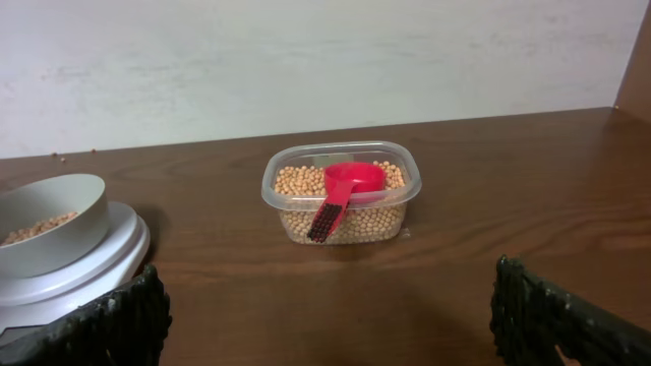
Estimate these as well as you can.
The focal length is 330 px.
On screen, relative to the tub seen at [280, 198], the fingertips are lower.
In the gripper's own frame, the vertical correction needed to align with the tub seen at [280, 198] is 7.1 cm down.
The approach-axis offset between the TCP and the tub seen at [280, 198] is 20.1 cm.
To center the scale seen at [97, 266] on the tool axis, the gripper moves 20.8 cm to the left and 12.5 cm down.
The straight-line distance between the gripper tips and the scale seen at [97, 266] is 29.5 cm.
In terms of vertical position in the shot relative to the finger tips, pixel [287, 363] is further down.
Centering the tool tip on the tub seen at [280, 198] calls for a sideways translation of 4.1 cm to the left.
